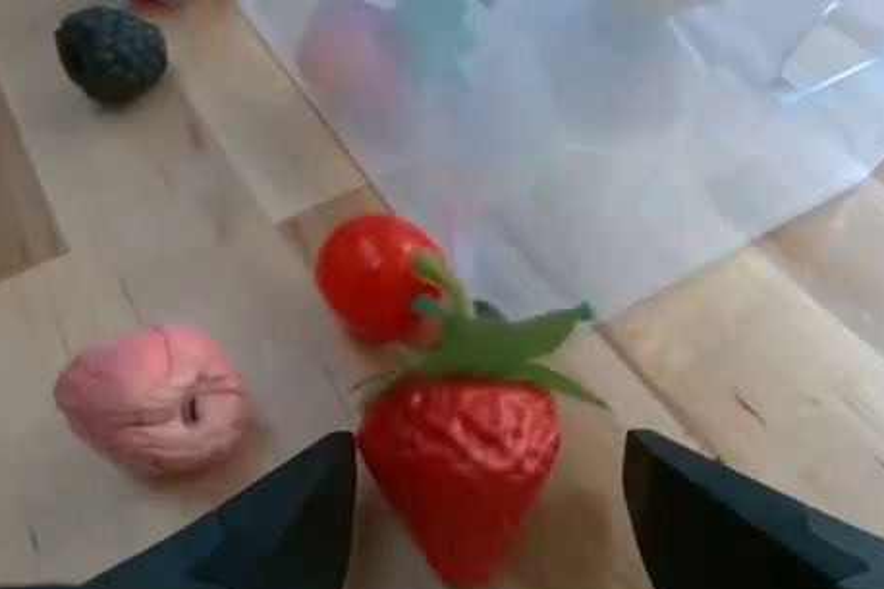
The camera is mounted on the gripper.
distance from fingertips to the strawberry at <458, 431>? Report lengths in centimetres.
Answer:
1.9cm
